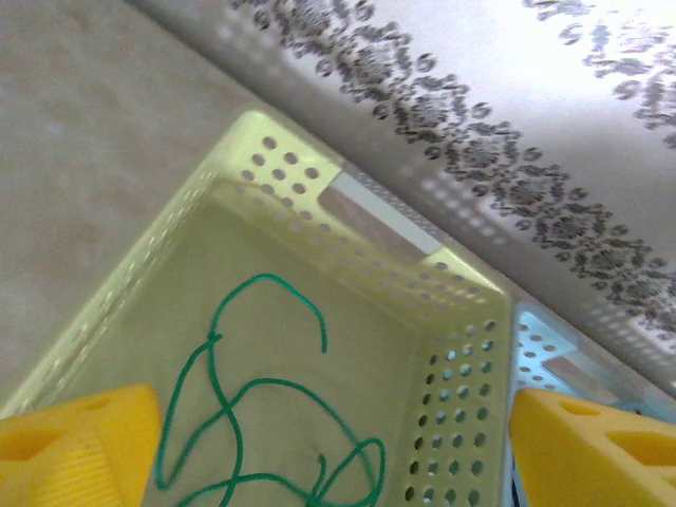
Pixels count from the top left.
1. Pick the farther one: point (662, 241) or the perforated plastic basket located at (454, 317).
Point (662, 241)
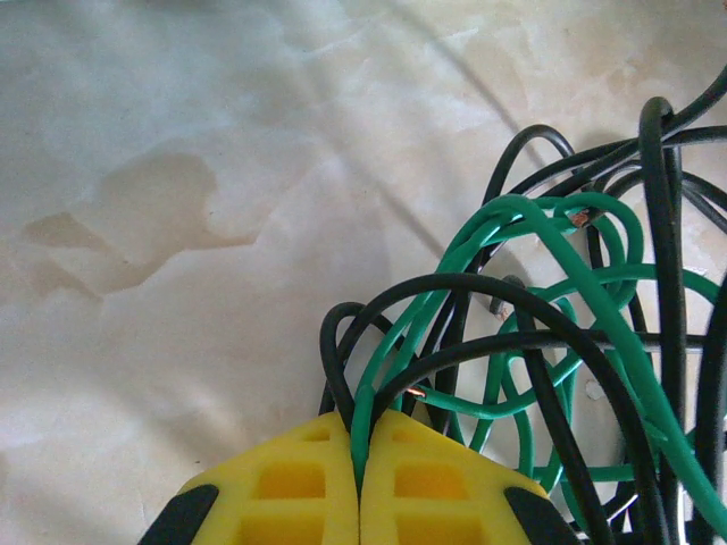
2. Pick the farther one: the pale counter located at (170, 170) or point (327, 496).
The pale counter located at (170, 170)
